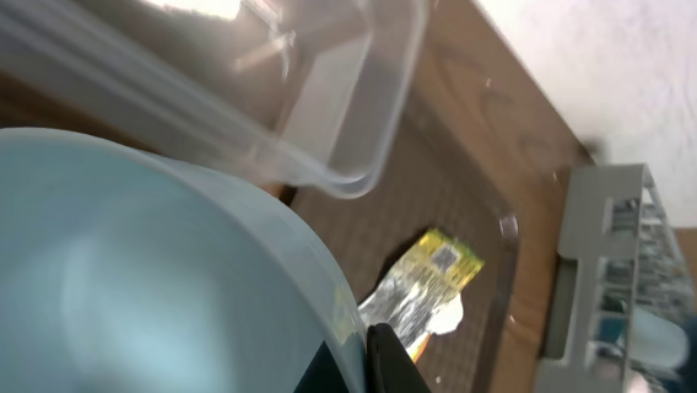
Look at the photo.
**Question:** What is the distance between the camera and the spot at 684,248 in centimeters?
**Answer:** 89 cm

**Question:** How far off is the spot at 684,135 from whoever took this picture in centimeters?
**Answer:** 59 cm

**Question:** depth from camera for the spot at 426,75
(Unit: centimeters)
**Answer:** 38 cm

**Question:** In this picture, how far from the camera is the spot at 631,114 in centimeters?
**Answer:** 57 cm

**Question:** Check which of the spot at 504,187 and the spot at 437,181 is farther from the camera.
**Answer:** The spot at 504,187

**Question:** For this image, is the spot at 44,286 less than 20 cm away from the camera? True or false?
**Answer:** True

